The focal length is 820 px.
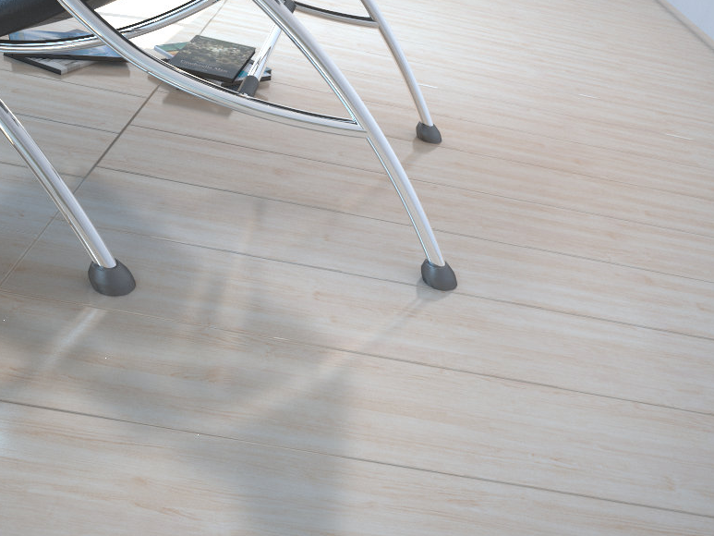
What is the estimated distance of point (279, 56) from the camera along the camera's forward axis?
106 inches

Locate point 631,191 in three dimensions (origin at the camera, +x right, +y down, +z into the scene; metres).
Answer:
(0.77, -0.21, 2.27)

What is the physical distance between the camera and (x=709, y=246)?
6.76ft

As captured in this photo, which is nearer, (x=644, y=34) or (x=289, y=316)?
(x=289, y=316)

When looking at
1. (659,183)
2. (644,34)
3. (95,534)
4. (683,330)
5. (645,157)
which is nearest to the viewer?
(95,534)

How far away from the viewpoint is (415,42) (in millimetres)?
3142

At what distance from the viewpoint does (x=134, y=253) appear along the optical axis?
1.56 metres

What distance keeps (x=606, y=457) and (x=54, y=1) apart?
4.01 ft

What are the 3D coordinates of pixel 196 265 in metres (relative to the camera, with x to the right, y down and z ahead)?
(-0.30, 0.00, 1.56)

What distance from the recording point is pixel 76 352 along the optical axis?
4.26 ft

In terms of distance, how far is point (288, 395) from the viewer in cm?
130

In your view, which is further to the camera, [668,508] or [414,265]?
[414,265]

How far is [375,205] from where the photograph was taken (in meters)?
1.91

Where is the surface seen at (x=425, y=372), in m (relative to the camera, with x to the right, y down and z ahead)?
(0.12, 0.18, 1.41)

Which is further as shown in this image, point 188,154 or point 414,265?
point 188,154

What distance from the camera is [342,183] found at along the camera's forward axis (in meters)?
1.97

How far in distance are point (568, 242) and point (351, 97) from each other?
736 millimetres

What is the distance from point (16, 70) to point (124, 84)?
0.90ft

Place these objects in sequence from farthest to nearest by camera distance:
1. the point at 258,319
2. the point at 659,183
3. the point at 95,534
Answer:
the point at 659,183 > the point at 258,319 > the point at 95,534

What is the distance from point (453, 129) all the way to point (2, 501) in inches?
67.1

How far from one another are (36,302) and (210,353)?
0.30m

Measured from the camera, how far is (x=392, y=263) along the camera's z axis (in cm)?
170

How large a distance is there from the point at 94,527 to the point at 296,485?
0.27m
